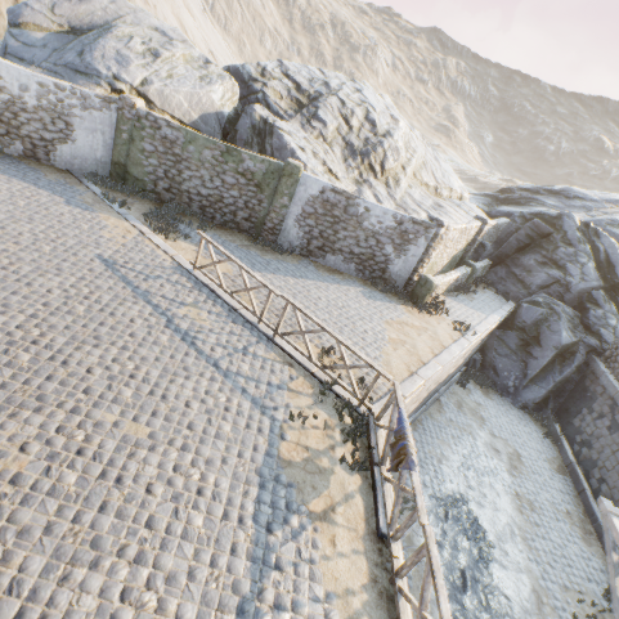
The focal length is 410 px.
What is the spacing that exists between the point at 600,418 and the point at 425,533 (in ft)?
51.0

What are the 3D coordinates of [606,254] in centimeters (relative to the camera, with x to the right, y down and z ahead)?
(1467, -268, 2218)

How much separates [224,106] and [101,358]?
14.5m

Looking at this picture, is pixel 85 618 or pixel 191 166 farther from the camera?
pixel 191 166

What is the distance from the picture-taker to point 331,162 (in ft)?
66.3

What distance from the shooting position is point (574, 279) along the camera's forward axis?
2113cm

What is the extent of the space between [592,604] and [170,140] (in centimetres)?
1977

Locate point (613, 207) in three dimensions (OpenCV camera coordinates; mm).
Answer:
(18961, -6312, 28261)

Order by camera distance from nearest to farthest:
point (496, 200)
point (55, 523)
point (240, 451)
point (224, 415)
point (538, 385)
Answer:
point (55, 523) → point (240, 451) → point (224, 415) → point (538, 385) → point (496, 200)

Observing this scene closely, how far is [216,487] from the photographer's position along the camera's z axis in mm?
6583

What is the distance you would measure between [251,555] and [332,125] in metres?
21.1

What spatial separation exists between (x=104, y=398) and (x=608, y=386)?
64.3 ft

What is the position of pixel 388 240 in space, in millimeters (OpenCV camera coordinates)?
(2971, -2668, 16576)

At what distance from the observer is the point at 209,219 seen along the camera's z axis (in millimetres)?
16405

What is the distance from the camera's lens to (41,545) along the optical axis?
4.85 metres

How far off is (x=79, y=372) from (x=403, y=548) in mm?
9343

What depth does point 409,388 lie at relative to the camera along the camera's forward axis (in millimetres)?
11315

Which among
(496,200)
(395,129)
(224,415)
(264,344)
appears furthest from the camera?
(496,200)

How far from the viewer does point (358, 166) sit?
71.4 feet

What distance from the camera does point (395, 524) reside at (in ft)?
23.2

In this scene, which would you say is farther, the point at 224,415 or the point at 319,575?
the point at 224,415

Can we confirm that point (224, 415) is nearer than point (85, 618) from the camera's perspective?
No

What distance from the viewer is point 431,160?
29.8m
